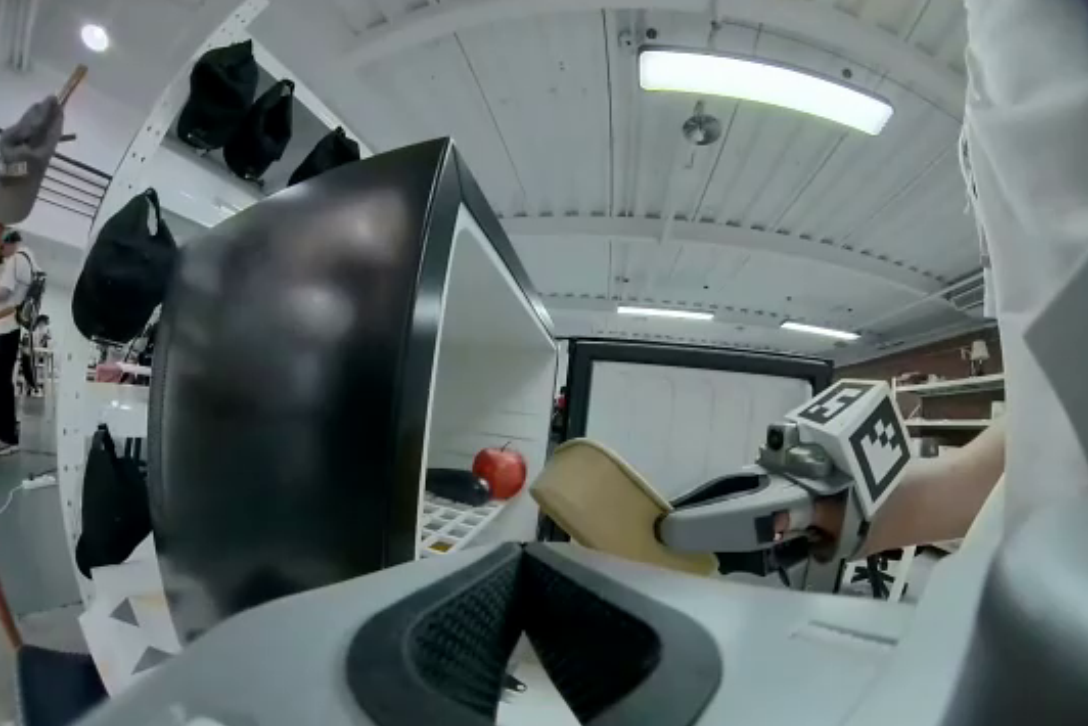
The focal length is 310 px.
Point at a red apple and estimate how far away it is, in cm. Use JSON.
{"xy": [502, 469], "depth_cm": 42.3}
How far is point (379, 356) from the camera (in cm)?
11.8
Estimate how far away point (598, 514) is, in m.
0.200
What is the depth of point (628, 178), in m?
1.994
